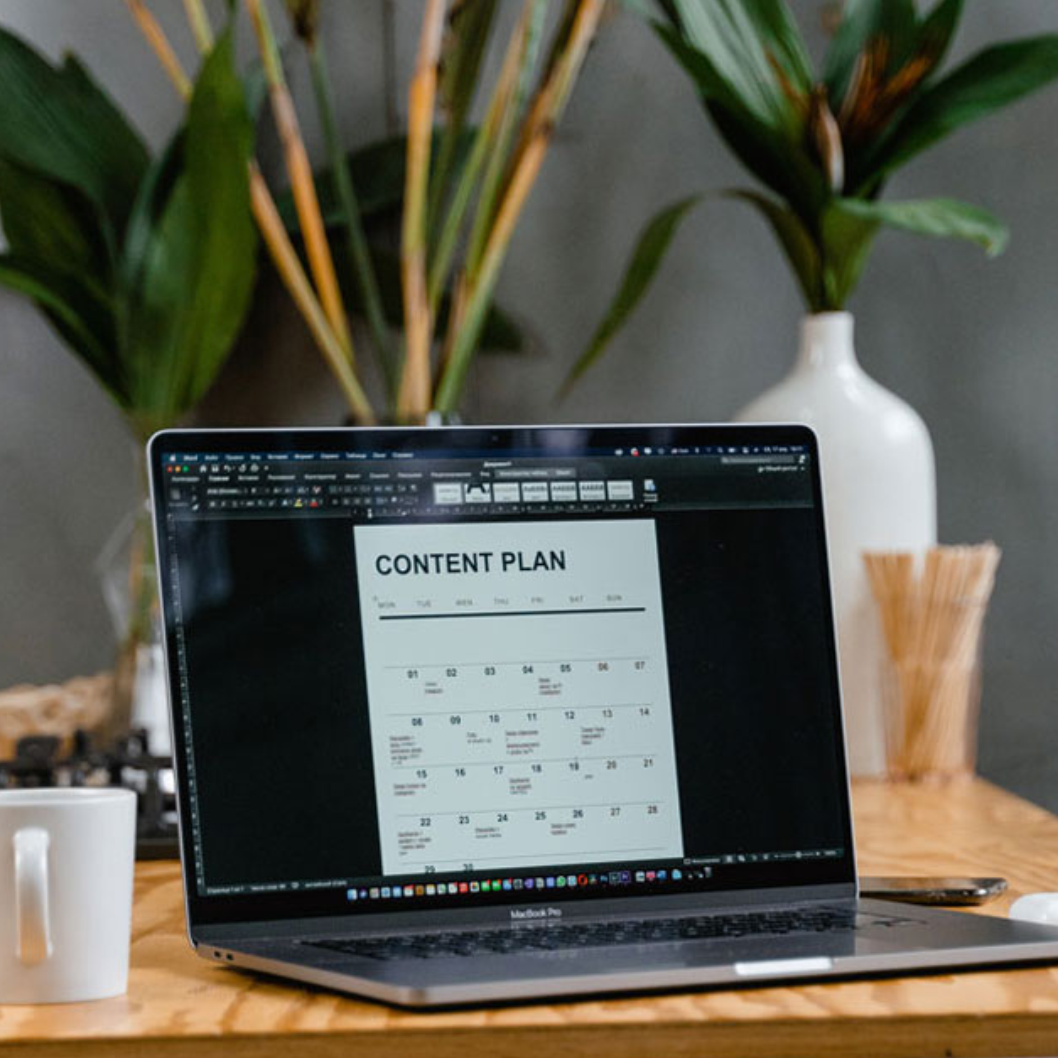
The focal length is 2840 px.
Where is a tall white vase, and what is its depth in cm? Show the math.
Pixel: (859, 503)
Endpoints: (839, 314), (883, 770)
Span in pixels = √((883 − 839)² + (770 − 314)²) = 458 px
Actual span ≈ 28.0 cm
Distance from the camera = focal length × actual span / span in pixels = 2840 × 28.0 / 458 = 173.6 cm
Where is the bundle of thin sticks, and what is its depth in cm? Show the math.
Pixel: (932, 653)
Endpoints: (928, 773), (935, 547)
Span in pixels = √((935 − 928)² + (773 − 547)²) = 226 px
Actual span ≈ 13.5 cm
Distance from the camera = focal length × actual span / span in pixels = 2840 × 13.5 / 226 = 169.6 cm
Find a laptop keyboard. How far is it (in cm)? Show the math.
Pixel: (609, 932)
Endpoints: (306, 942), (903, 922)
Span in pixels = √((903 − 306)² + (942 − 922)²) = 597 px
Actual span ≈ 24.1 cm
Distance from the camera = focal length × actual span / span in pixels = 2840 × 24.1 / 597 = 114.6 cm
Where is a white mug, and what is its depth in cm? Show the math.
Pixel: (36, 891)
Endpoints: (32, 788), (39, 1003)
Span in pixels = √((39 − 32)² + (1003 − 788)²) = 215 px
Actual span ≈ 8.0 cm
Distance from the camera = focal length × actual span / span in pixels = 2840 × 8.0 / 215 = 105.7 cm
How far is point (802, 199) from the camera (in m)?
1.795
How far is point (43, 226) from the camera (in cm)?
184.3
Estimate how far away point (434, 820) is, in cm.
117.9
